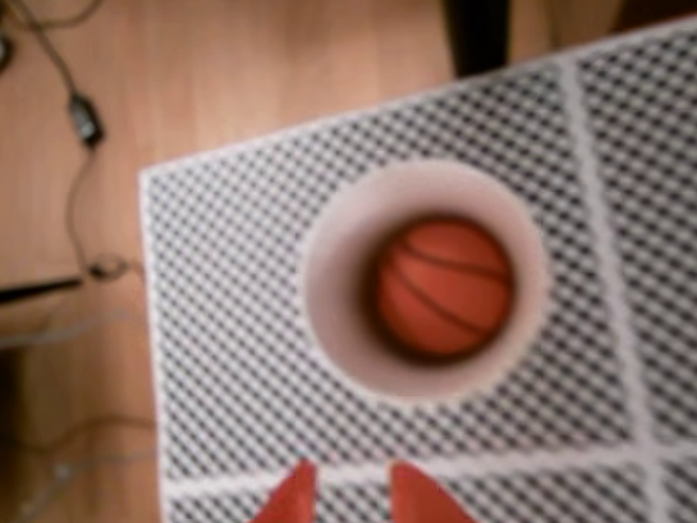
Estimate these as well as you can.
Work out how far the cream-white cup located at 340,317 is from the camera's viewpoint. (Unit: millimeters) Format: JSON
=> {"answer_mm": 195}
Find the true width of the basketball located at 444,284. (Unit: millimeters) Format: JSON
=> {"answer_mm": 69}
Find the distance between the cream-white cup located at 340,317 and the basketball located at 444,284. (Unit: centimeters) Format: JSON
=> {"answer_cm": 5}
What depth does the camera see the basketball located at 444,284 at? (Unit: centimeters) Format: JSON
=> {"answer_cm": 19}
